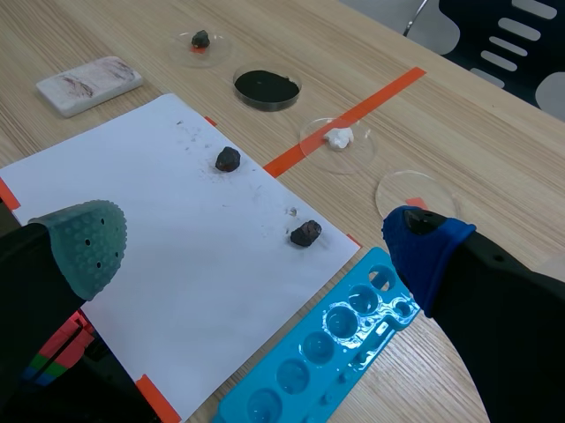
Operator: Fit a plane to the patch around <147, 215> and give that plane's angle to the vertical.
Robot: 90 degrees
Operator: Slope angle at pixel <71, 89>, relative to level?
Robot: 2 degrees
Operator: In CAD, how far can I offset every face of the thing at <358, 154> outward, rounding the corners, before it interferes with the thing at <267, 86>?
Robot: 3 centimetres
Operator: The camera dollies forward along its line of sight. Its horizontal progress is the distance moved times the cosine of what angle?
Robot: 55 degrees
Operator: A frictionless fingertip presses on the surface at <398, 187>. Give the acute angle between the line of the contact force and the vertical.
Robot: 1 degree
